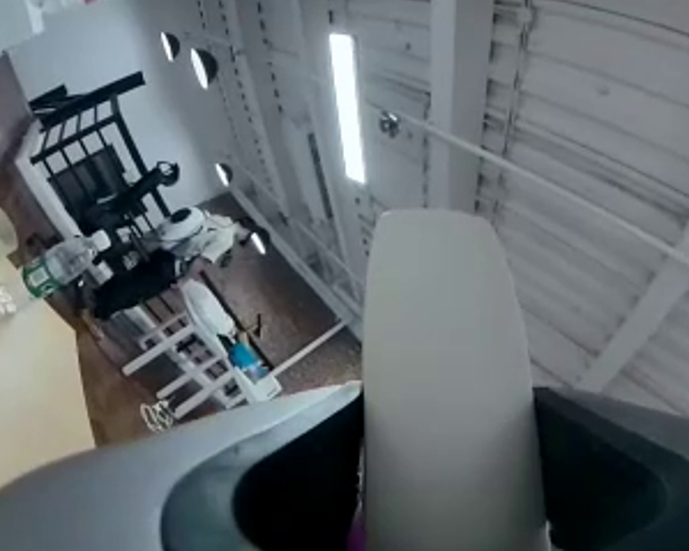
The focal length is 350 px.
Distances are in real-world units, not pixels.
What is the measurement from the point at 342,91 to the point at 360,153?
50.7 centimetres

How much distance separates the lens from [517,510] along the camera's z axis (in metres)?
0.071

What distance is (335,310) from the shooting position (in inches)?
226.68

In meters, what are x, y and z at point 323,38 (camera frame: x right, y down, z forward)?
(-0.319, -2.358, 3.094)

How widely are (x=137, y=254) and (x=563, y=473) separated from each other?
125.04 inches

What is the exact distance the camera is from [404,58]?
245.7 cm

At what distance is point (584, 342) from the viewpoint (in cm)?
245.6

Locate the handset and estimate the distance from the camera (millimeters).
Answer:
[450, 501], 76 millimeters

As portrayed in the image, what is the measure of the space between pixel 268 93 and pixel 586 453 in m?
5.362

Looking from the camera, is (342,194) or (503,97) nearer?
(503,97)

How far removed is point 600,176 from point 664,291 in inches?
31.62

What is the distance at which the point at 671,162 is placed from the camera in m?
1.197

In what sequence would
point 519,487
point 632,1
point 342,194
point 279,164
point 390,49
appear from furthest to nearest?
1. point 279,164
2. point 342,194
3. point 390,49
4. point 632,1
5. point 519,487

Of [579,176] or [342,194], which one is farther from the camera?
[342,194]

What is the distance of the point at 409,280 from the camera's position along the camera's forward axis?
4.17 inches

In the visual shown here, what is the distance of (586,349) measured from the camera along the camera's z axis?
247.8 cm

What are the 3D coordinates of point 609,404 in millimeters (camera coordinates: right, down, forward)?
(61, 34, 67)

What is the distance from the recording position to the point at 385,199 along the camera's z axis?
377.1cm
